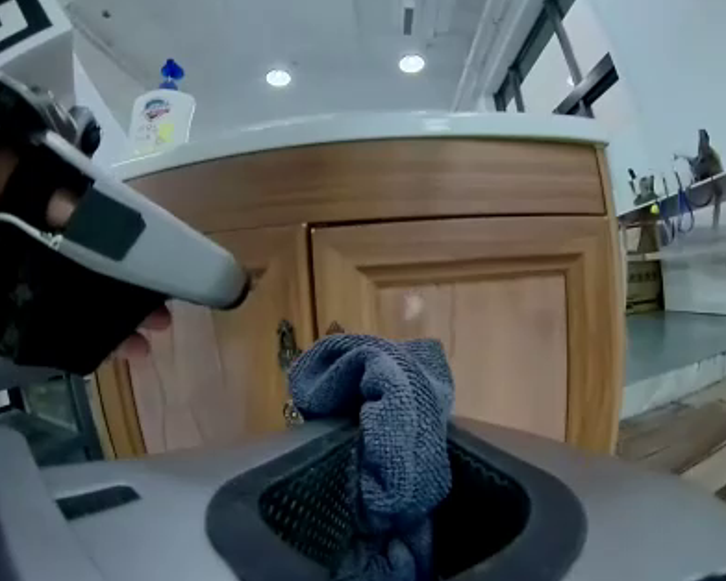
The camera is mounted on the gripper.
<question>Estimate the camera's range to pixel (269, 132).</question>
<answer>In camera coordinates, pixel (269, 132) has a depth of 231 millimetres.</answer>
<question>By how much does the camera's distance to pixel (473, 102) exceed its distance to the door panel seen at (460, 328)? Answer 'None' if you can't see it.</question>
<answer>The extra depth of pixel (473, 102) over the door panel seen at (460, 328) is 5001 millimetres.</answer>
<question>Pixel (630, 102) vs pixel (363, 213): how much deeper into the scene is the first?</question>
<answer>The distance from the camera to pixel (630, 102) exceeds that to pixel (363, 213) by 1275 millimetres.</answer>
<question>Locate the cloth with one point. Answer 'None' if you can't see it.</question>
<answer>(369, 382)</answer>
